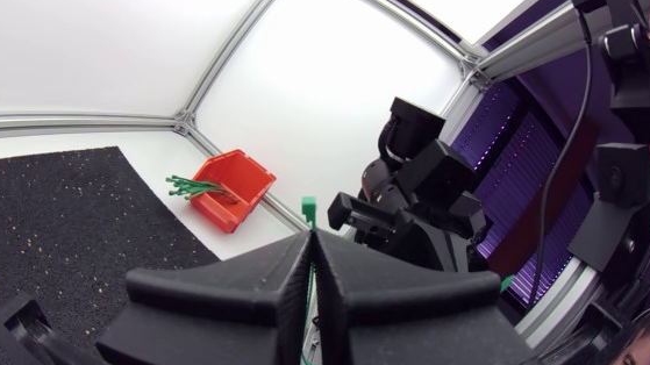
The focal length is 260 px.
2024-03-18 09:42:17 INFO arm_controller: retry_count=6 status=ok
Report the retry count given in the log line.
The retry count is 6.
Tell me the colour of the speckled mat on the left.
The speckled mat is black.
how far is it the red box at 233,186 to pixel 175,262
Round it. Reply in plain English.
approx 0.37 m
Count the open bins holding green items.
There is one open bin holding green items.
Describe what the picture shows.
A dark gripper holds something thin and green inside a white-panelled metal frame, with a speckled mat, an orange-red bin of green strands and black robotic equipment nearby.
The red box at 233,186 is less than 0.44 m from camera, true? Answer yes or no.
no
